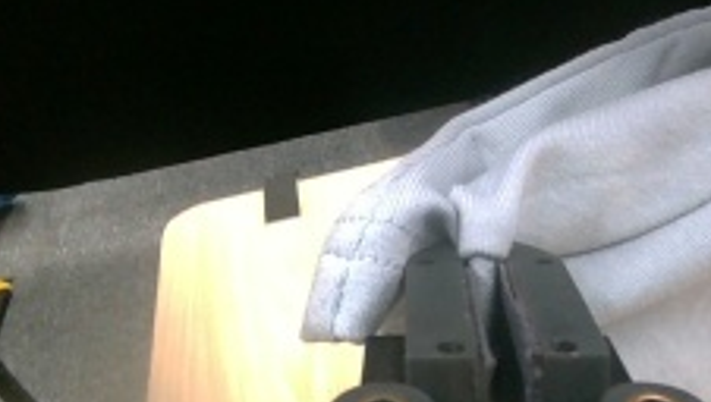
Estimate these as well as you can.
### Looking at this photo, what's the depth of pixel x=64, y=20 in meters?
1.29 metres

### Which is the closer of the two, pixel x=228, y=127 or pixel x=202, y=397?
pixel x=202, y=397

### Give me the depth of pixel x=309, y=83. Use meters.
1.39 metres

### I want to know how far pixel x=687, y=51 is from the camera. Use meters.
0.13 metres

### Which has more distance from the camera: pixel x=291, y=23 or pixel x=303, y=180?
pixel x=291, y=23

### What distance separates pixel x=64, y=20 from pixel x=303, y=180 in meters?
1.02 metres

